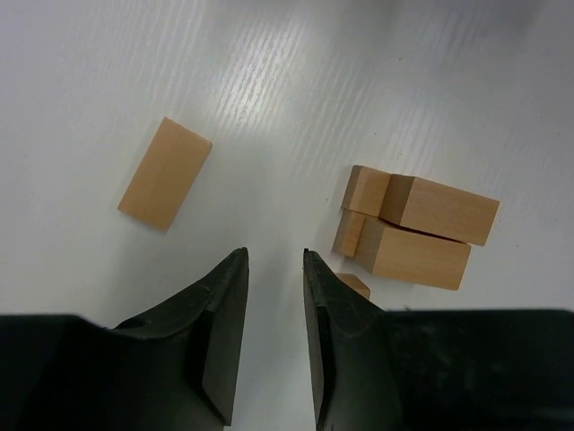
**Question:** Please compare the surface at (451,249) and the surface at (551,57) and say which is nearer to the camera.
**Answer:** the surface at (451,249)

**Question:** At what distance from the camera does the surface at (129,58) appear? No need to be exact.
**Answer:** approx. 17 cm

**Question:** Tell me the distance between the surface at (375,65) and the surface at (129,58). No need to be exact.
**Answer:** approx. 13 cm

